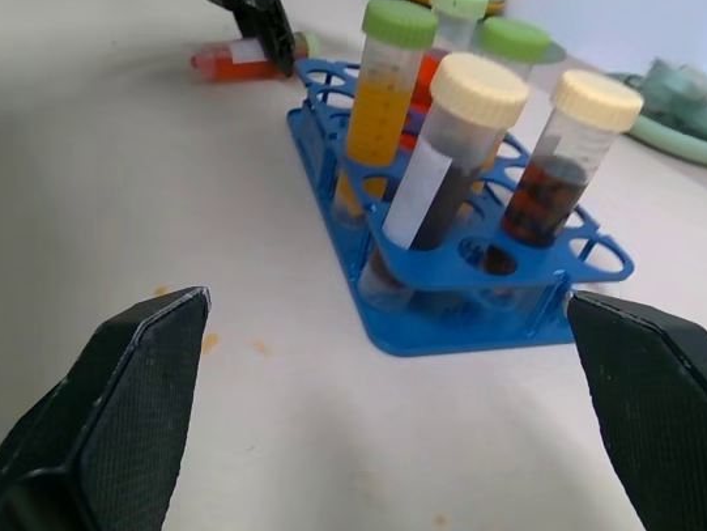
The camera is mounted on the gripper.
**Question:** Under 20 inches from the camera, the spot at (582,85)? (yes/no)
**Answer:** Yes

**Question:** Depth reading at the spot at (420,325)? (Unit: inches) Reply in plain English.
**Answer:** About 10 inches from the camera.

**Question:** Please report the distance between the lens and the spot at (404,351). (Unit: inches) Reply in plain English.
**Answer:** The camera is 9 inches from the spot at (404,351).

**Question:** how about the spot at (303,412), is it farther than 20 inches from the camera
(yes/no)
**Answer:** No

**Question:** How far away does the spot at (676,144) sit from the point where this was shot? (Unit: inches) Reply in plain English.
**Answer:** That's 20 inches.

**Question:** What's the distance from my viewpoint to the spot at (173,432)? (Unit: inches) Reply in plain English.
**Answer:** The depth is 3 inches.

